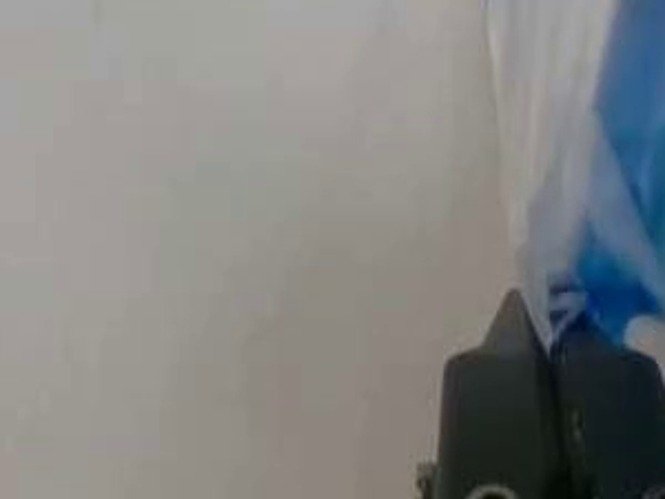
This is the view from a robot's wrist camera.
camera depth of the spot at (284,196)	36.3 centimetres
3D dist the spot at (431,111) to the spot at (291,331)	11.3 centimetres
the spot at (488,185) z-depth	35.6 centimetres
